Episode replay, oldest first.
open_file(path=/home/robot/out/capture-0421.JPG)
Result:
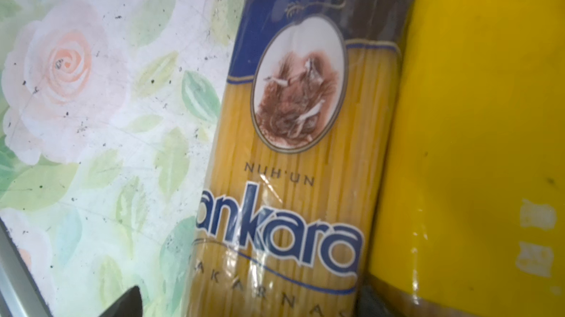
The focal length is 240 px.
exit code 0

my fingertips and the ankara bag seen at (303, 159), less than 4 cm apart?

No

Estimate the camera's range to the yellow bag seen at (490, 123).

Approximately 8.4 cm

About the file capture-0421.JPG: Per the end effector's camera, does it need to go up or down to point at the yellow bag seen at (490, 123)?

Up

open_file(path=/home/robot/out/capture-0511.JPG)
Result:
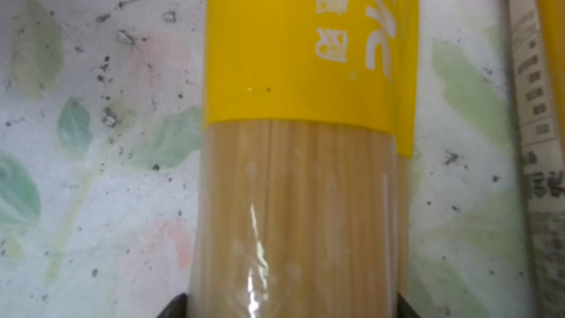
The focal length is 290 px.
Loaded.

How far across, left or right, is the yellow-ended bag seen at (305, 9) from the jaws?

Right by 0.7 cm

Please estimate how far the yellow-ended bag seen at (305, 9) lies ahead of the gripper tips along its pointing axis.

Approximately 2.5 cm

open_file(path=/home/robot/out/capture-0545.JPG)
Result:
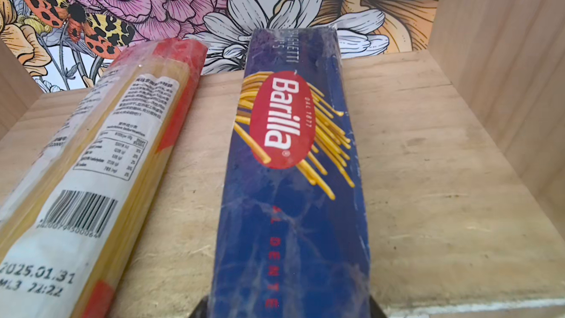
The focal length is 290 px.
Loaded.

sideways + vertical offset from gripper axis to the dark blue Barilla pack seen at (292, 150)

Right by 0.4 cm, then up by 3.6 cm

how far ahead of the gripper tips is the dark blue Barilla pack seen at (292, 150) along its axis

Approximately 3.7 cm

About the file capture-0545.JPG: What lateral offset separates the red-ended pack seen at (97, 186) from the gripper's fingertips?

Left by 9.7 cm

